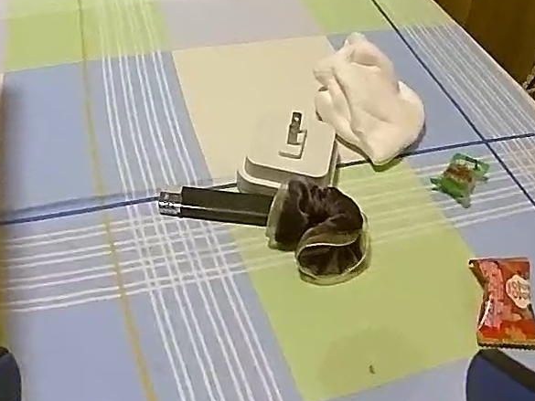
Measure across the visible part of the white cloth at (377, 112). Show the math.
Real span: about 9.0 cm
Opposite edges: (325, 57), (408, 145)
Span in the image = sqrt((408 - 325)^2 + (145 - 57)^2) = 121 px
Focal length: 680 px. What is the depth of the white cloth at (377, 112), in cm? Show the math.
Depth = focal length * real span / span in the image = 680 * 9.0 / 121 = 50.6 cm
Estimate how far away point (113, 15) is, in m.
0.630
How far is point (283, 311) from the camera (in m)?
0.391
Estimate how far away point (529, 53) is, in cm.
115.5
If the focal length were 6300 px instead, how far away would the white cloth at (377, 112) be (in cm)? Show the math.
Depth = focal length * real span / span in the image = 6300 * 9.0 / 121 = 468.6 cm
